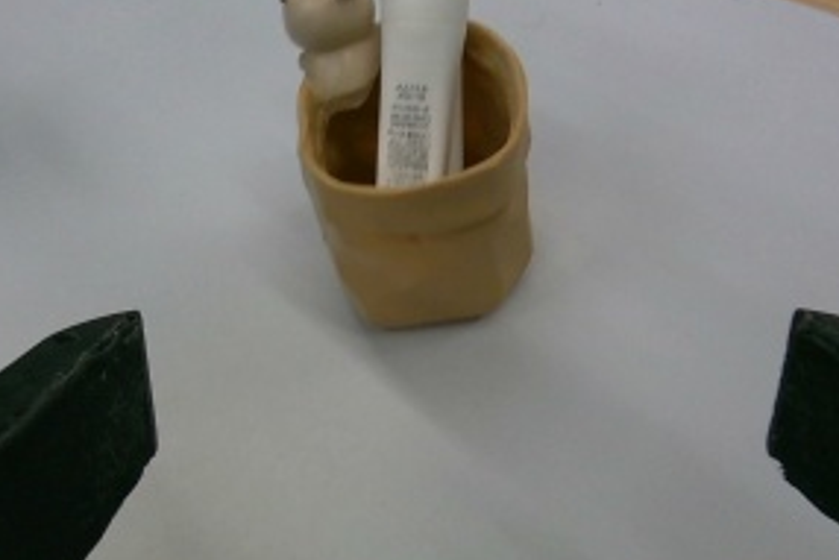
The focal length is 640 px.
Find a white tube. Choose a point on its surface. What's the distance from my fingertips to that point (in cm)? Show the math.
Where the fingertips would meet: pixel (451, 324), depth ≈ 11.2 cm
White tube: pixel (420, 45), depth ≈ 17.9 cm
Forward = object depth - fingertip depth = 17.9 - 11.2 = 6.7 cm
Right of the fingertips ≈ -0.3 cm
Down from the fingertips ≈ -7.5 cm
Distance = sqrt(forward^2 + right^2 + down^2) = sqrt(6.7^2 + (-0.3)^2 + (-7.5)^2) = 10.1 cm
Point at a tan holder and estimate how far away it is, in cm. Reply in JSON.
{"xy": [420, 197], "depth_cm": 16.2}
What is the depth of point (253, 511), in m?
0.199
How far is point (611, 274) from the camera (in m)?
0.230
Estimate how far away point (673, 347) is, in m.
0.211
